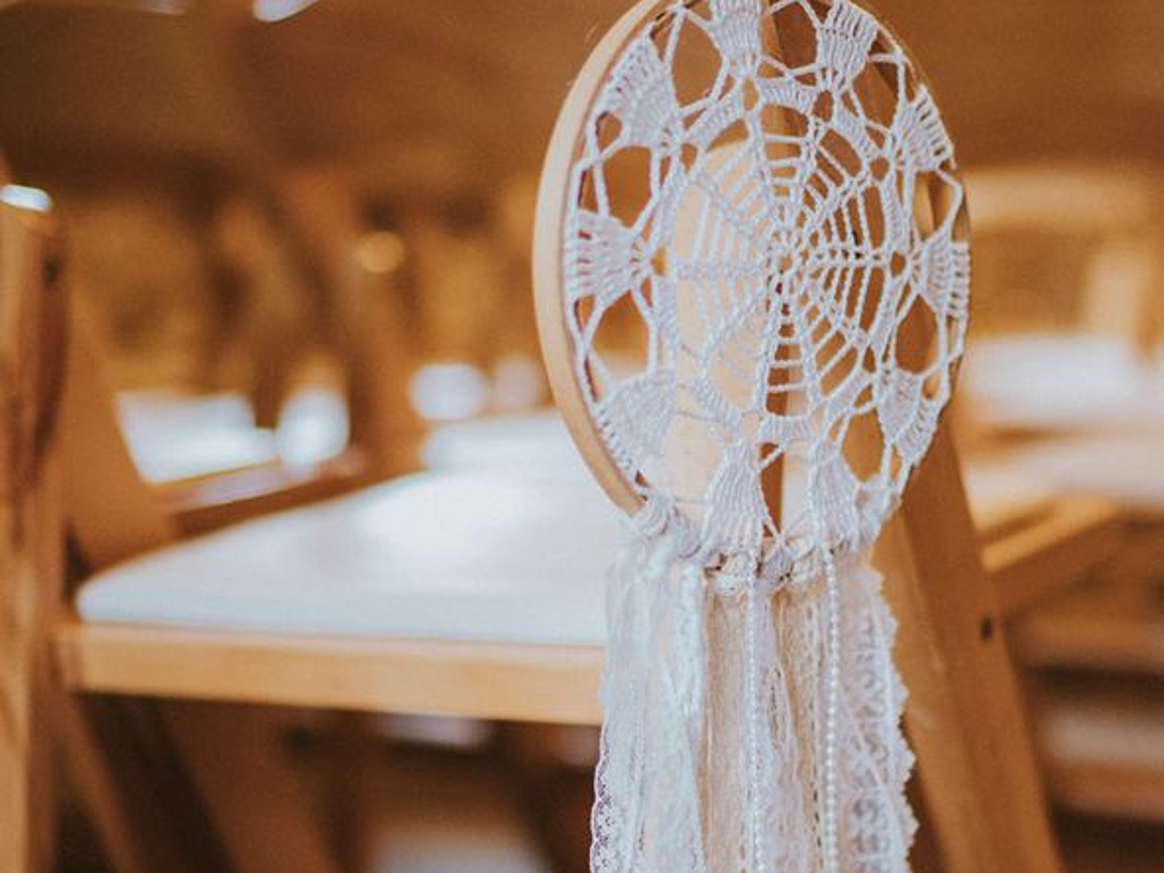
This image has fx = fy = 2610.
Input: the camera and the white seat cushion at (431, 555) less than 0.7 m apart? Reply YES or NO.
Output: NO
Input: I want to know how far the wooden embroidery hoop is from the camera.
Output: Maybe 0.665 m.
Input: i need the depth for the white crochet doily at (761, 266)
Output: Estimated at 0.710 m.
Input: What distance is the point at (341, 602) from the camera at?
Output: About 0.807 m.
Input: dist the wooden embroidery hoop at (561, 203) to the white crochet doily at (761, 266)?
Output: 0.070 m
Input: Checking: how far is the point at (83, 404) from my camera right now?
Output: The camera is 0.896 m from the point at (83, 404).
